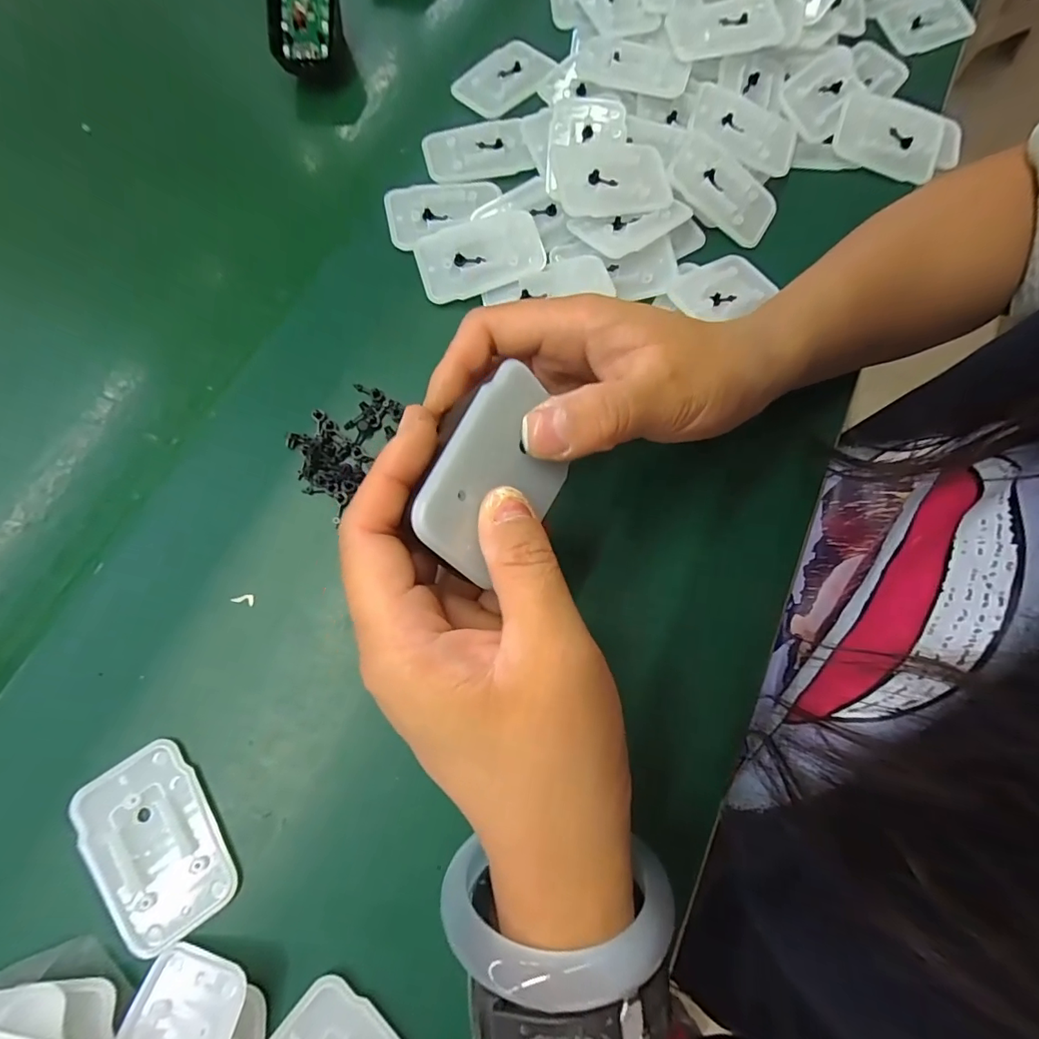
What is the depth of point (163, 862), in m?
0.190
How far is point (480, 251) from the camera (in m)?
0.272
